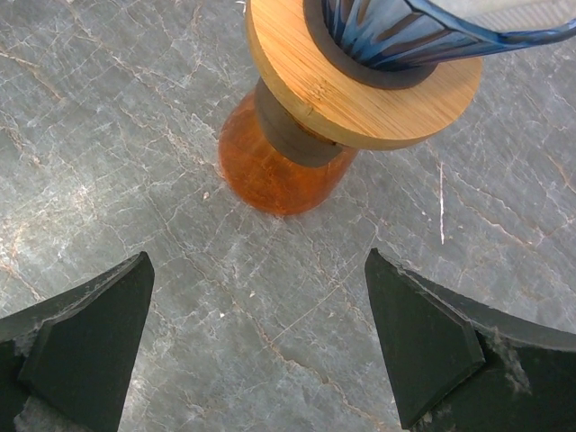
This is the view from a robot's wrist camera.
the spot at pixel column 217, row 19 depth estimate	29.6cm
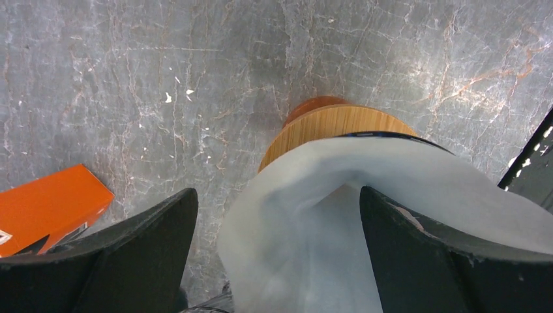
the spot at pixel column 258, row 155 depth estimate	30.6cm
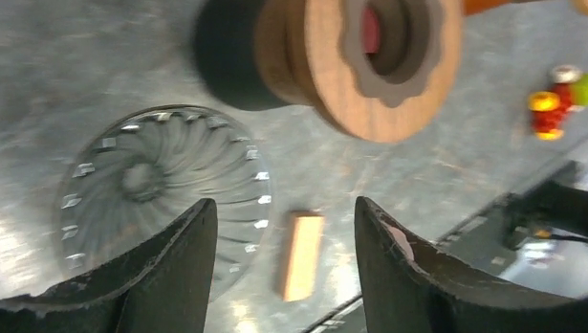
the spot at pixel column 198, row 303 depth estimate	11.8cm
